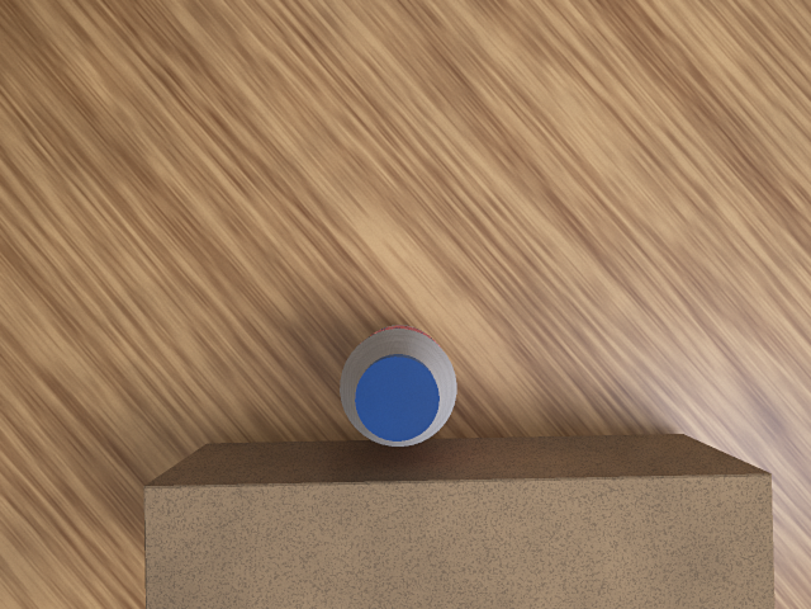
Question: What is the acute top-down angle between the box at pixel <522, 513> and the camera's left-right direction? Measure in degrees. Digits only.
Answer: 1

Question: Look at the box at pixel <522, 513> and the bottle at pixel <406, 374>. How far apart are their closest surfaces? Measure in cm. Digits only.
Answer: 1.1

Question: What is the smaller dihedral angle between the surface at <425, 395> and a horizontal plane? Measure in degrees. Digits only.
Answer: 0

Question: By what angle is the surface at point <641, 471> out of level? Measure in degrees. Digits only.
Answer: 89

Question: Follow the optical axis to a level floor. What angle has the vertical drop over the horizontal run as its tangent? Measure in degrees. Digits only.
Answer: 90

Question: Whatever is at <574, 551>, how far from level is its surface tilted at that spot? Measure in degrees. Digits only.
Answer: 0

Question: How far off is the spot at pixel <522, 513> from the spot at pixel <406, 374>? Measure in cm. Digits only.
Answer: 7.5

